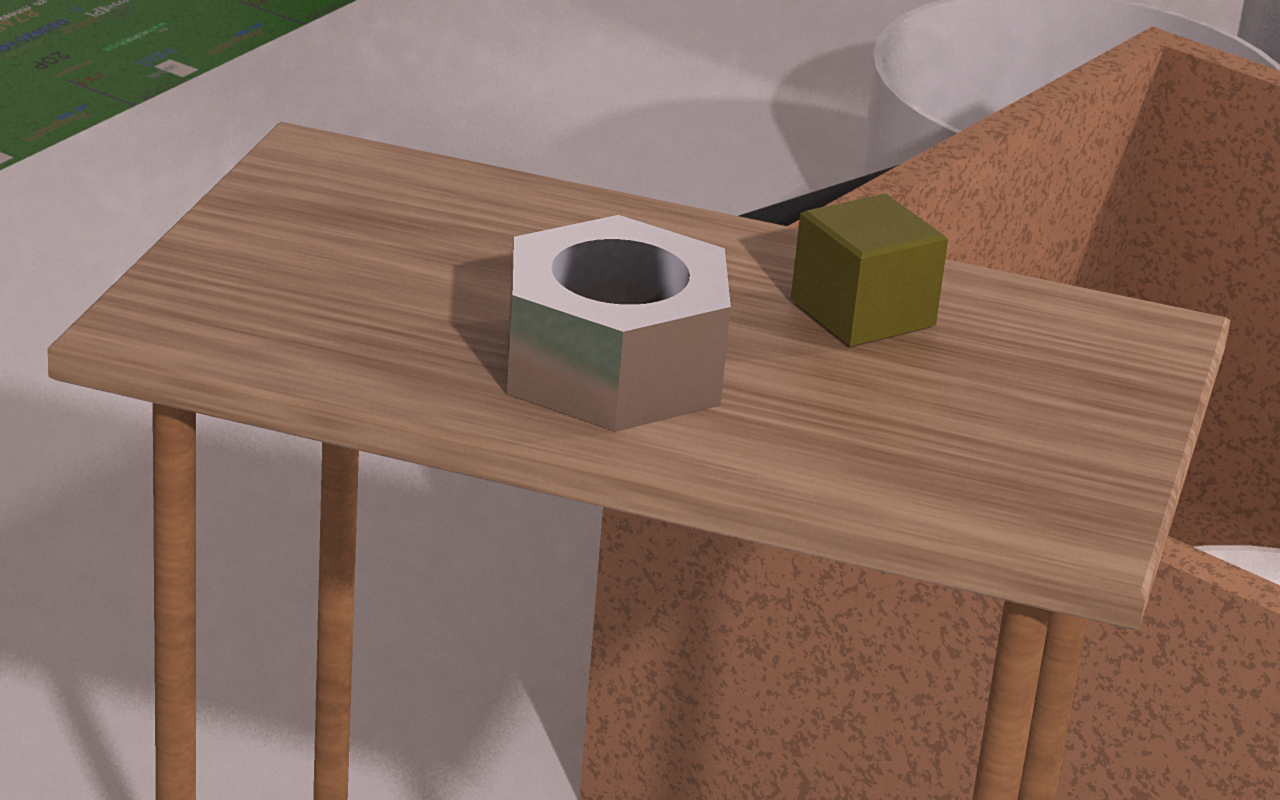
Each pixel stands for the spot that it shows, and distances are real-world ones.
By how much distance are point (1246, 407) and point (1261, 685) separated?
0.335m

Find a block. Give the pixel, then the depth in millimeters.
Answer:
(868, 269), 558 millimeters

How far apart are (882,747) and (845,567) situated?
5.4 cm

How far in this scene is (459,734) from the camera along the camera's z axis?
3.134 feet

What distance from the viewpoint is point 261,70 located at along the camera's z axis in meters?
1.374

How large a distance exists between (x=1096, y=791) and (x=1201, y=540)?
30.0 centimetres

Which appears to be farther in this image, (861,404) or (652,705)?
(652,705)

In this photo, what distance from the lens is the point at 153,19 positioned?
338.6 centimetres

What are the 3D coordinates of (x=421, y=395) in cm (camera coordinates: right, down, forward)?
(-3.9, -0.1, 53.9)

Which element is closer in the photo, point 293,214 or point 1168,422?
point 1168,422

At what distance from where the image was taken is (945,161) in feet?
3.110

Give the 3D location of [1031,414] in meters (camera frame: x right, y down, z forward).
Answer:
(0.071, 0.003, 0.550)

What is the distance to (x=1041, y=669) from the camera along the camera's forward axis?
0.625m

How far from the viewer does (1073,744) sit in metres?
0.797

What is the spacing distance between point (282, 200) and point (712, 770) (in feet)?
1.099

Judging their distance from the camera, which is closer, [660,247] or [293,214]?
[660,247]

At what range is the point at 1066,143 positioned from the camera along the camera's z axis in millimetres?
1007

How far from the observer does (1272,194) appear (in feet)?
3.397
